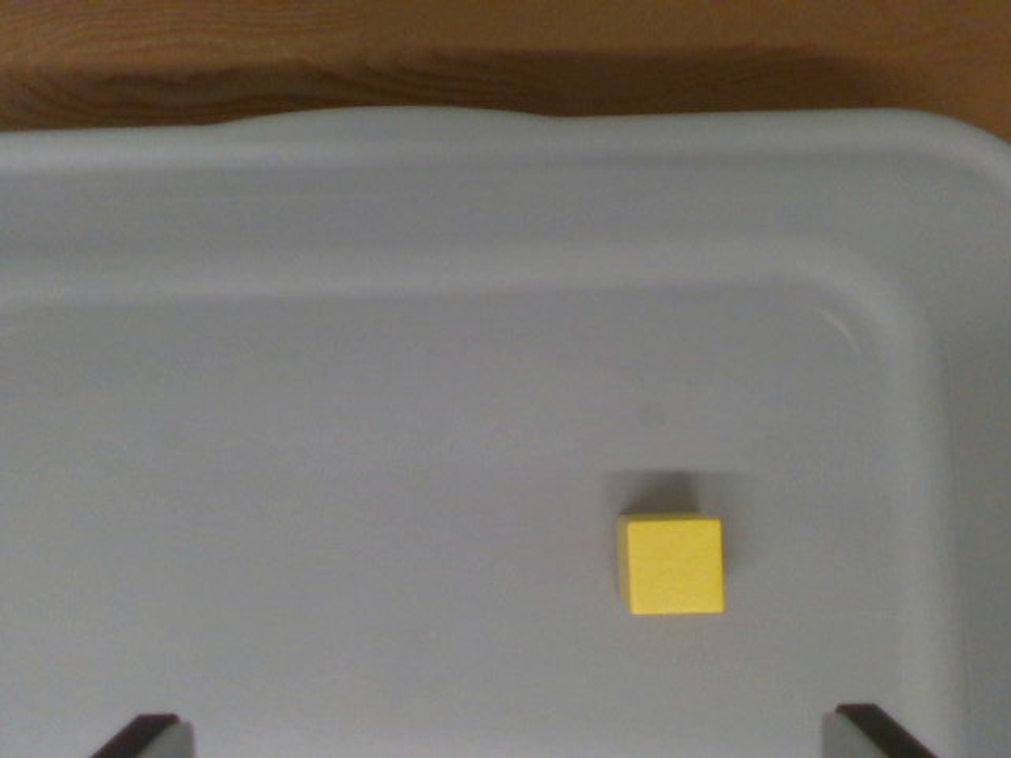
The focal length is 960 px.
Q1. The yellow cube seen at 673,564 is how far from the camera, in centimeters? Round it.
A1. 44 cm

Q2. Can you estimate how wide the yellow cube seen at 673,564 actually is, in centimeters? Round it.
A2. 5 cm

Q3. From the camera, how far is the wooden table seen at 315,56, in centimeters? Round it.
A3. 50 cm

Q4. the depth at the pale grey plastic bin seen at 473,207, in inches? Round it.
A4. 19 in

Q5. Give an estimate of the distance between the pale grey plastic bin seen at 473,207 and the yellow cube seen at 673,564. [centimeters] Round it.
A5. 20 cm

